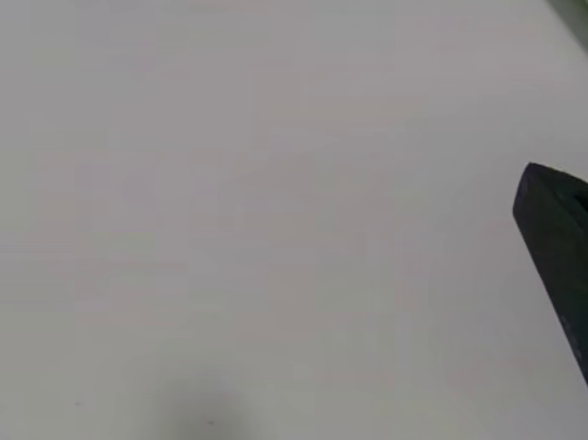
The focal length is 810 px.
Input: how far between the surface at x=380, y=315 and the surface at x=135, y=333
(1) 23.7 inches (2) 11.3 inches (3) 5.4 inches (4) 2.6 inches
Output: 4
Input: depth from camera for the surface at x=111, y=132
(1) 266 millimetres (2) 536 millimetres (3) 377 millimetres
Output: 1
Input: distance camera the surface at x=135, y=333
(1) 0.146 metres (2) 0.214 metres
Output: 2
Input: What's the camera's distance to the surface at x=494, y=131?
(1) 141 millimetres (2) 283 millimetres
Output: 2
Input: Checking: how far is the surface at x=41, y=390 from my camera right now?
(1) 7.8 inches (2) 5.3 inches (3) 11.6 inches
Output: 1
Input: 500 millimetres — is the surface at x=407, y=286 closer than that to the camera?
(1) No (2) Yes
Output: 2
